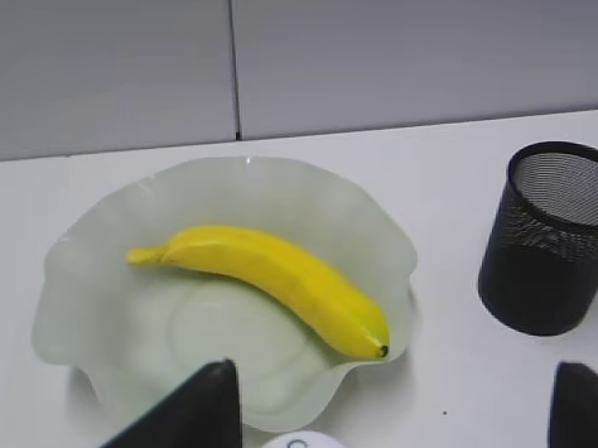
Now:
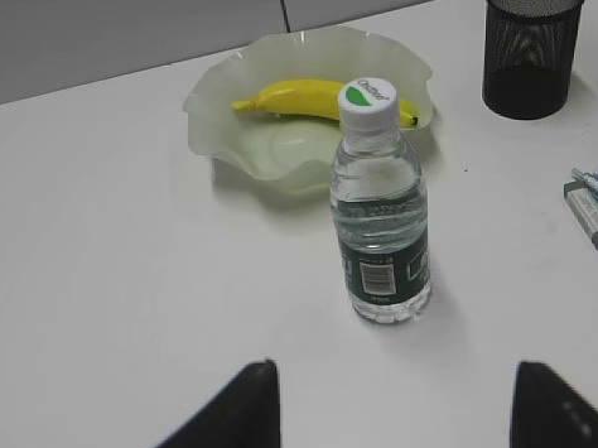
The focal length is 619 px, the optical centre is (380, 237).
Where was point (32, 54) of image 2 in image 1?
out of view
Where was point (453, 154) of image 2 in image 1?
[429, 377]
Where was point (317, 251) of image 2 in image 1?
out of view
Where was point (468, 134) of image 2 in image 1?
[453, 344]
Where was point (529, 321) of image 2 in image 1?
out of view
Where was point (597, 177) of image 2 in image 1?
out of view
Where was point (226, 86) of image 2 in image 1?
[123, 224]
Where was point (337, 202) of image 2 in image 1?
out of view
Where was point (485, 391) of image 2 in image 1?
out of view
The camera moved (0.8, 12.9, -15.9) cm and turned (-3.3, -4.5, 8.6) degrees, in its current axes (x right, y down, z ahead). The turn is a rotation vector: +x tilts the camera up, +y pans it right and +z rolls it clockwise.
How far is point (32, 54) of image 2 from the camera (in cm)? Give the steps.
Match in image 1: out of view, so can't triangulate
Depth by eye ~ 62.8 cm
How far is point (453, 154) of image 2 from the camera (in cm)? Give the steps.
Match in image 1: (429, 377)
Lens distortion: small
Without the rotation = (429, 377) rotated by (3.3, 4.5, -8.6) degrees = (495, 329)
Shift in y = 329 - 154 = 175 px
Pixels from centre = 329 - 237 = 92 px
Depth = (focal length * move down - pixels from centre * move ahead) / shift = (619 * 12.9 - 92 * (-15.9)) / 175 = (7985.1 - (-1462.8)) / 175 = 9447.9 / 175 = 54.0 cm
